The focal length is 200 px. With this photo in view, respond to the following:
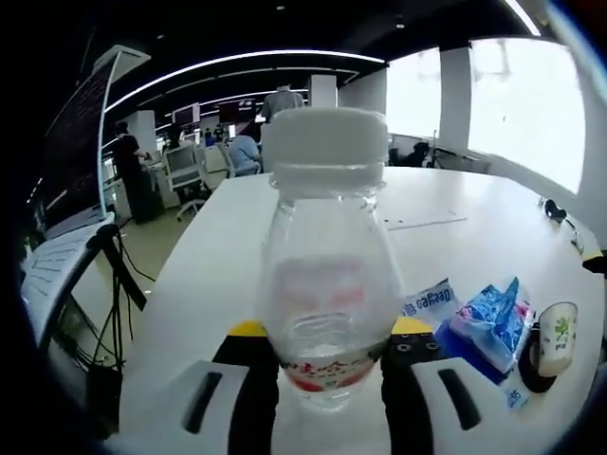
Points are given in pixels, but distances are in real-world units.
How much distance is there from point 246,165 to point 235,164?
131mm

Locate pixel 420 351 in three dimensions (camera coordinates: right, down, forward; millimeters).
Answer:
(40, 48, 65)

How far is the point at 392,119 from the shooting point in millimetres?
3555

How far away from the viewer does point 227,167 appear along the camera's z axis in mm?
2070

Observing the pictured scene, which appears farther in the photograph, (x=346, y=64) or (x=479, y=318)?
(x=346, y=64)

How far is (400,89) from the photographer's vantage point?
3.030m

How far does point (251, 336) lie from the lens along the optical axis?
0.084 metres

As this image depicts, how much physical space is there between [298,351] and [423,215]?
494 mm

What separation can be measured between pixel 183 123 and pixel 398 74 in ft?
13.361

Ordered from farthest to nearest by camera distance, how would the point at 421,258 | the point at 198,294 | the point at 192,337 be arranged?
the point at 421,258 > the point at 198,294 > the point at 192,337

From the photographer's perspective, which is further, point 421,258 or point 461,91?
point 461,91

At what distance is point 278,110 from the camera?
2068 mm

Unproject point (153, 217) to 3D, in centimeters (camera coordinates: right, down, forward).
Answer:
(-273.4, -25.8, 236.3)

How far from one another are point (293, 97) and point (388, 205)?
7.571 ft

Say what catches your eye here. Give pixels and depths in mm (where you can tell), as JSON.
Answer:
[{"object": "white table", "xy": [218, 246], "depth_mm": 354}, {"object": "tripod", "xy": [114, 275]}]

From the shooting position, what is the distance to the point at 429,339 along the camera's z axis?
0.072 meters

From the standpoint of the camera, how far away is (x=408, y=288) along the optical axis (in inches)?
10.25

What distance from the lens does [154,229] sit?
2036 mm
